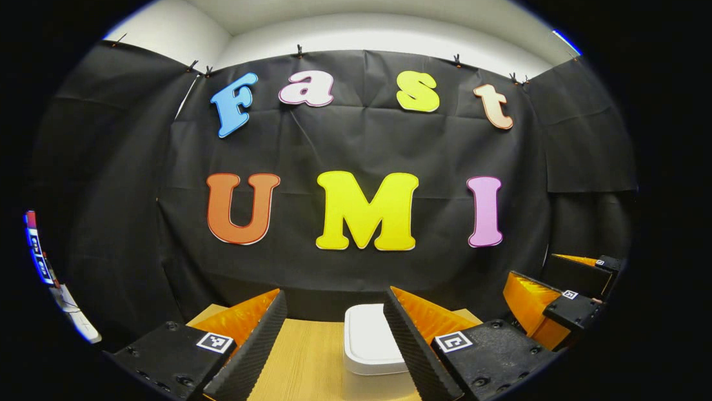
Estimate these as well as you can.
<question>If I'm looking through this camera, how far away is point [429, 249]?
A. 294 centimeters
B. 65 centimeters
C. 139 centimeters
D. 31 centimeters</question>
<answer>B</answer>
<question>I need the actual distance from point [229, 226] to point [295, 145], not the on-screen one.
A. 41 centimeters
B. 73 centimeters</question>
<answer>A</answer>
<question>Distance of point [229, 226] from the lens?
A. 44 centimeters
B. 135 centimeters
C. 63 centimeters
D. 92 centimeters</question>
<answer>C</answer>
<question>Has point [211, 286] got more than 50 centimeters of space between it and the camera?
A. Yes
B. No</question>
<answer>A</answer>
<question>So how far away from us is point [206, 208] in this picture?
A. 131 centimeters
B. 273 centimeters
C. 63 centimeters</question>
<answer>C</answer>
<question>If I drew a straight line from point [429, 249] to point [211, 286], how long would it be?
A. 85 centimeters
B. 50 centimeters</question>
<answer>A</answer>
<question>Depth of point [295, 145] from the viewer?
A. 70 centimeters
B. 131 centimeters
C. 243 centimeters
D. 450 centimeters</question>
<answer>A</answer>
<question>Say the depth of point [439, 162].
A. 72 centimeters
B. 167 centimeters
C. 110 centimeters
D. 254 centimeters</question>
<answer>A</answer>
